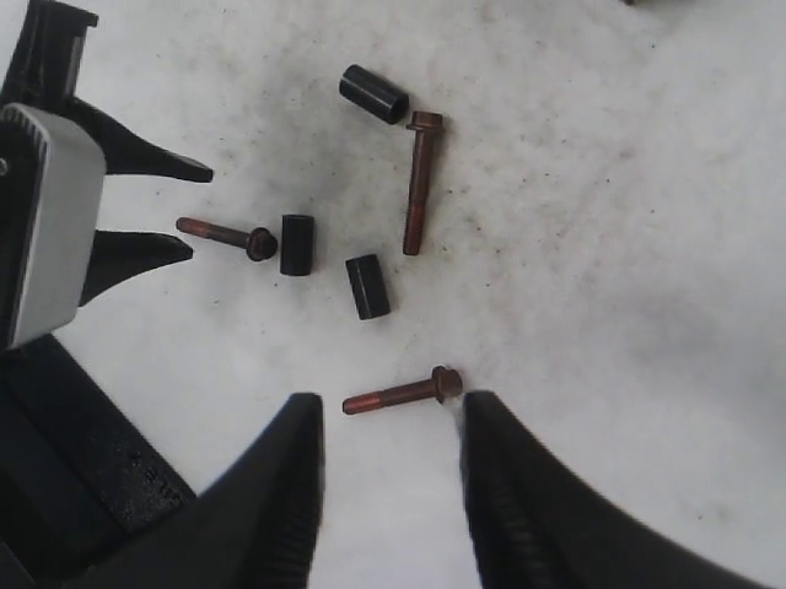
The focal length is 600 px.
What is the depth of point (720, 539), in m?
0.277
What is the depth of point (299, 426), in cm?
9.9
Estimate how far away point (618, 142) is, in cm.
27.5
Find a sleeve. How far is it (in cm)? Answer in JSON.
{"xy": [297, 243], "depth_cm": 33.6}
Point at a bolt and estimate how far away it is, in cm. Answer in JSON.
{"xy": [227, 234], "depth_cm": 35.8}
